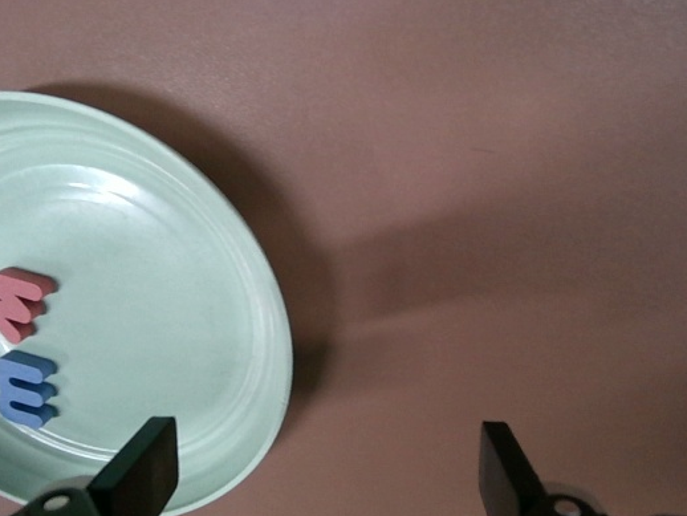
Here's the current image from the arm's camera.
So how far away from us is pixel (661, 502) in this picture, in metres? Approximately 0.24 metres
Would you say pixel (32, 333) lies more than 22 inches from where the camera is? No
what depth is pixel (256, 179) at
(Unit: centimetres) Approximately 21 centimetres
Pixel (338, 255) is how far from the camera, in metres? Approximately 0.22 metres
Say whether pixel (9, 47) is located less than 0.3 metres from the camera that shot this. Yes
